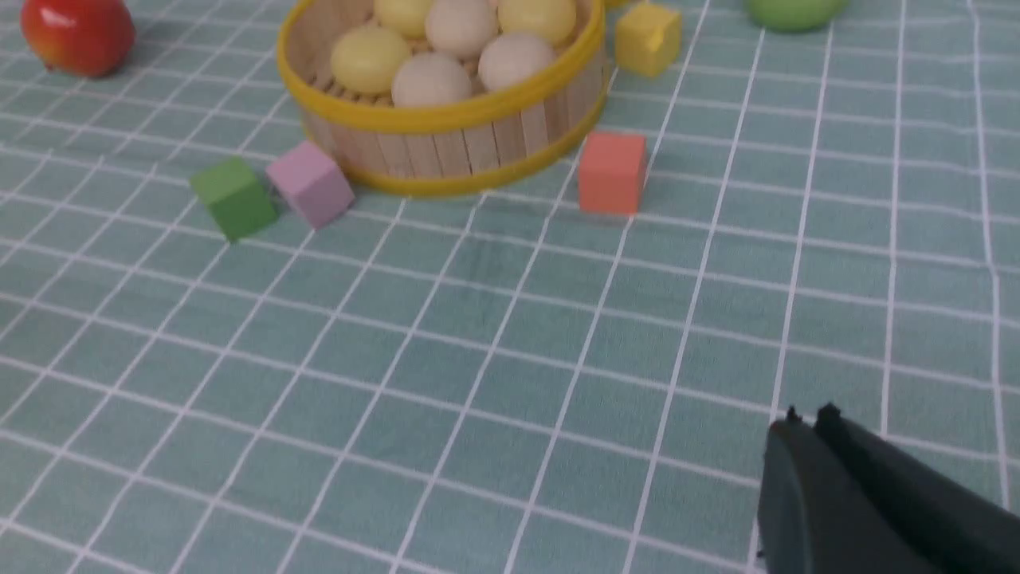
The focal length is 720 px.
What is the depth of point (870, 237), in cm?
41.1
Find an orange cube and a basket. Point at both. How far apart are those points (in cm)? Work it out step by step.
Orange cube: pixel (610, 180), depth ≈ 42.9 cm
Basket: pixel (444, 150), depth ≈ 44.9 cm
Offset in the image plane ≈ 10.4 cm
Depth offset = 44.9 - 42.9 = 2.0 cm
Straight-line distance = √(offset in the image plane² + depth offset²) = √(10.4² + 2.0²) = 10.6 cm
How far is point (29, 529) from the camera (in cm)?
35.9
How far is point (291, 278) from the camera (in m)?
0.450
